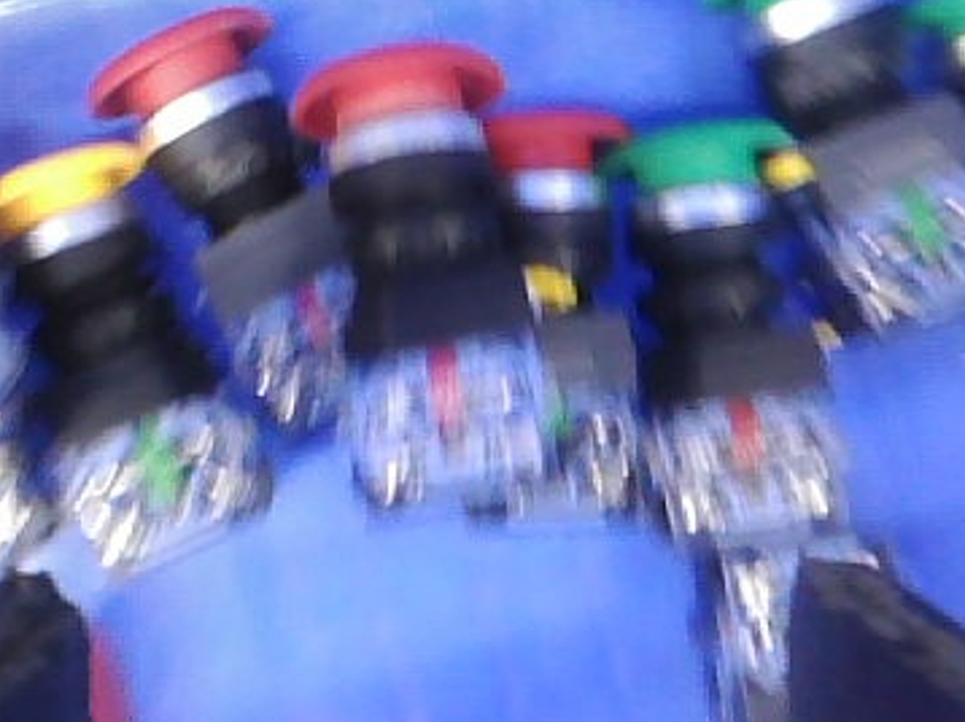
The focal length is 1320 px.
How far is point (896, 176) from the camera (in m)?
0.25
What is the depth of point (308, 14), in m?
0.27
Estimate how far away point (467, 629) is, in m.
0.27
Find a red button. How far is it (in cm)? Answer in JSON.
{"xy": [206, 49], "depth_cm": 24.2}
